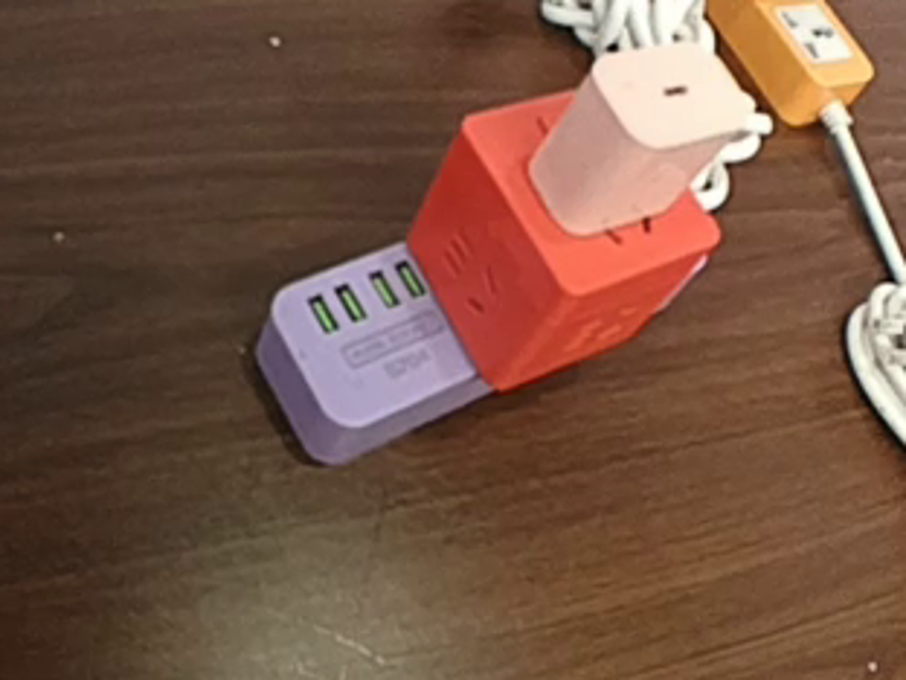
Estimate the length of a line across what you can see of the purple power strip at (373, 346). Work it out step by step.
True size ≈ 5.8 cm
Opposite edges: (274, 397), (443, 312)
Apparent size = √((443 - 274)² + (397 - 312)²) = 189 px
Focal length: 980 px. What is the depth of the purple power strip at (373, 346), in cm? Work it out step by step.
Distance = focal length × true size / apparent size = 980 × 5.8 / 189 = 30.1 cm
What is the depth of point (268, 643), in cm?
27.6
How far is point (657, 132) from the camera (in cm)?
21.0
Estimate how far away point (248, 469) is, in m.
0.298
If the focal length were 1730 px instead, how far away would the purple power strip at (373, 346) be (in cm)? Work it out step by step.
Distance = focal length × true size / apparent size = 1730 × 5.8 / 189 = 53.1 cm
